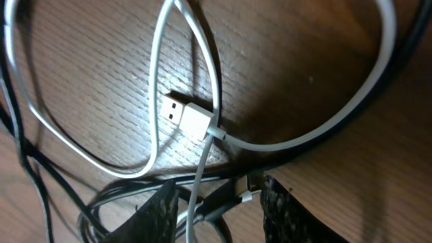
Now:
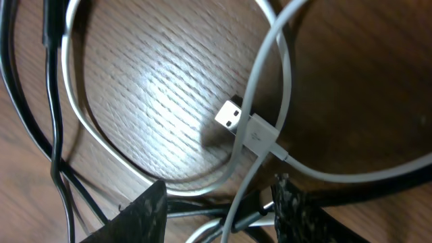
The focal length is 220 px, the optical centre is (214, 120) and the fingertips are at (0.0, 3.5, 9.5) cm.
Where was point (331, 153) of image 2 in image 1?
[261, 124]
